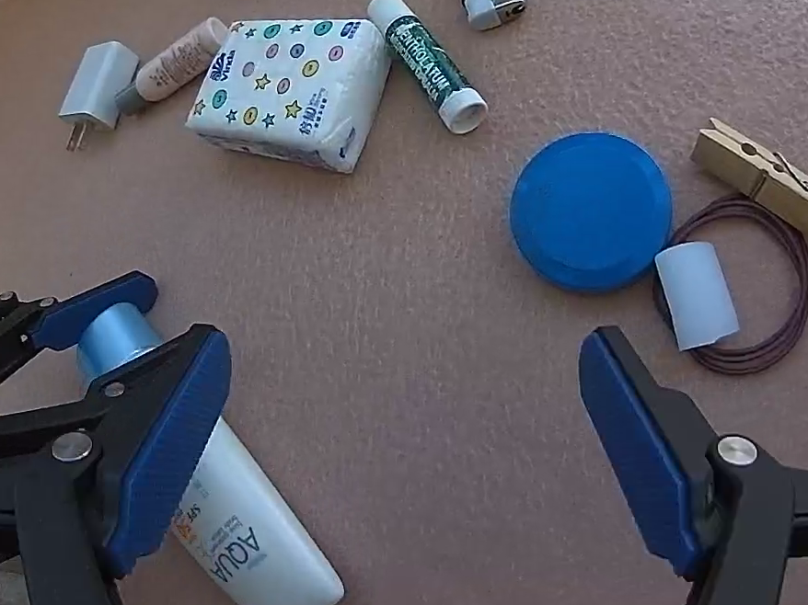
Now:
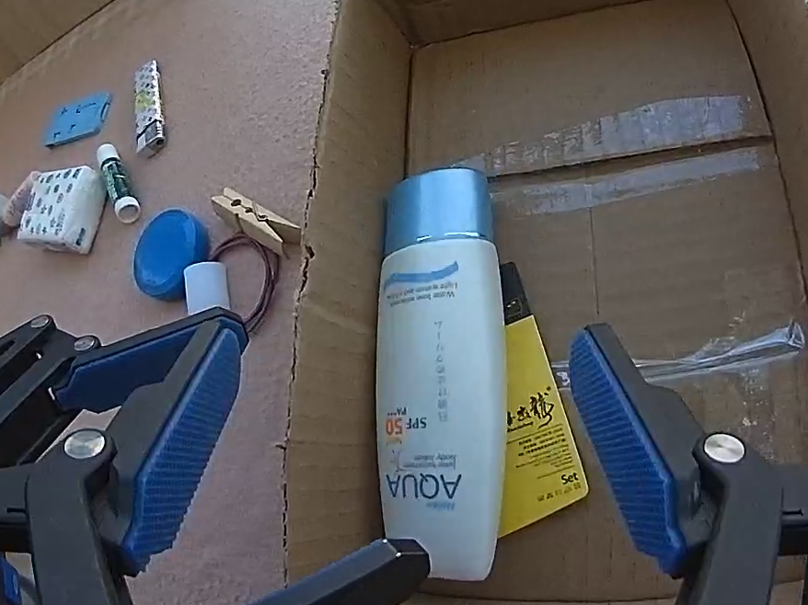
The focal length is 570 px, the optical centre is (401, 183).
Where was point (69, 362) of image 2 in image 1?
moved
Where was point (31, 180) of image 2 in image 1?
[213, 31]
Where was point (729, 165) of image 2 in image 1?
out of view
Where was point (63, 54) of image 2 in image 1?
out of view
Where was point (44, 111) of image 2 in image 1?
out of view
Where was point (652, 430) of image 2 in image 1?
on the gripper
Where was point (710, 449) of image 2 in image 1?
on the gripper
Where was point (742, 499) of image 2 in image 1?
on the gripper
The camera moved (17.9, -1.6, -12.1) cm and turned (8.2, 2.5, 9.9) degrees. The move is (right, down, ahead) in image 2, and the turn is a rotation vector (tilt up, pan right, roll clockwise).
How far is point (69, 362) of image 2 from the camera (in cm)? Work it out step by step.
In image 1: it moved, so can't triangulate
Depth by eye ~ 13.4 cm
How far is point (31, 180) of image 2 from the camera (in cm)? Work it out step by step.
In image 1: (213, 31)
Lens distortion: too large to triangulate
Depth by eye ~ 37.7 cm
